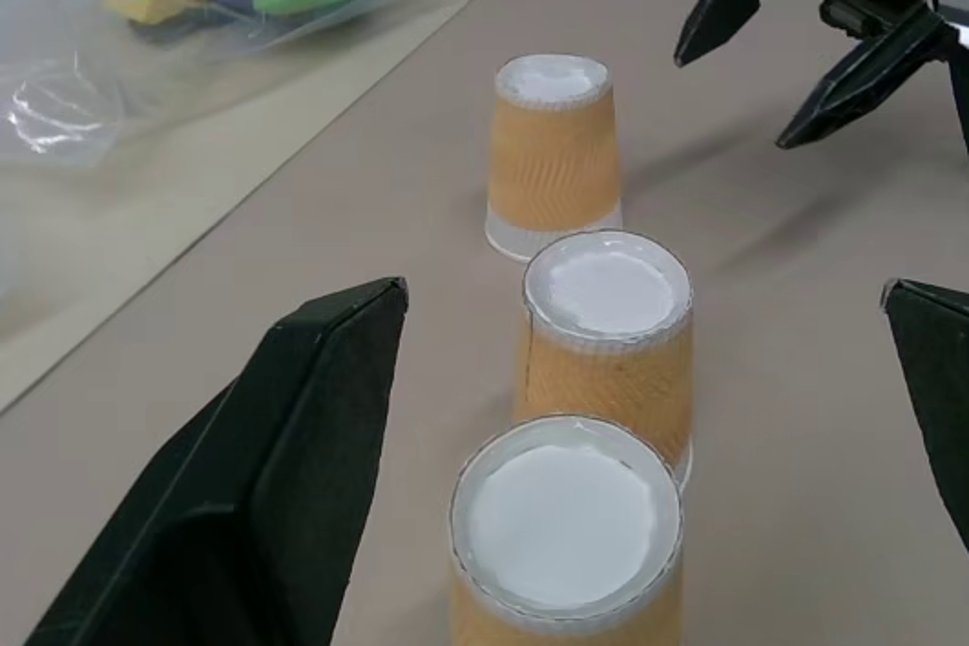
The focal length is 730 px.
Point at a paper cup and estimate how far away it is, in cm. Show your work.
Pixel: (566, 510)
Edge pixels: (453, 553), (679, 553)
Span in pixels = 679 - 453 = 226 px
Physical span ~ 4.8 cm
Depth = focal length * physical span / span in pixels = 730 * 4.8 / 226 = 15.5 cm
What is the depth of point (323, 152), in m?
0.417
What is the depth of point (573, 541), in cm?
15.4
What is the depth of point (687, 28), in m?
0.338
